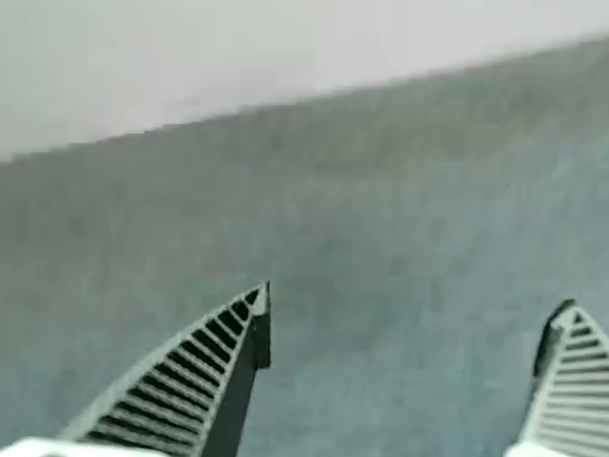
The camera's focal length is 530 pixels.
The distance from the surface at (426, 102) to the surface at (70, 341) is 273 millimeters.
The image puts the surface at (70, 341) at a depth of 280 millimeters.
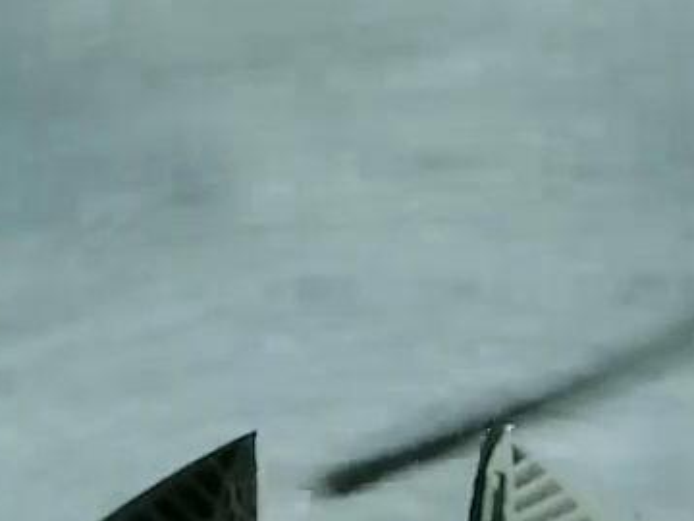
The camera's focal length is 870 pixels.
The distance from the surface at (405, 329) to the surface at (95, 22) is 79 millimeters.
The image puts the surface at (546, 39) at a depth of 151 millimeters.
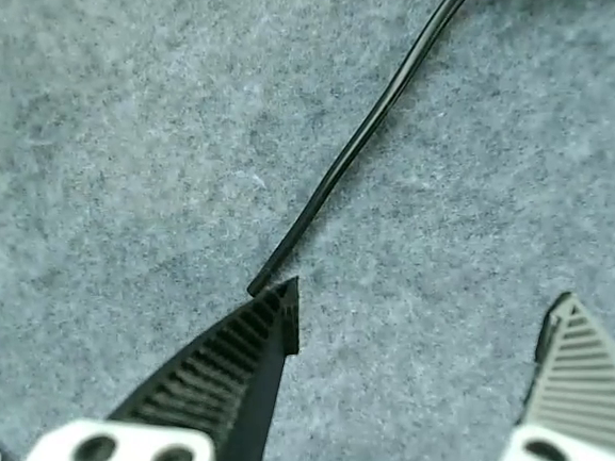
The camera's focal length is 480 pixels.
The distance from the surface at (470, 173) to the surface at (439, 13) is 51 millimeters.
The image puts the surface at (150, 318) at a depth of 194 millimeters.
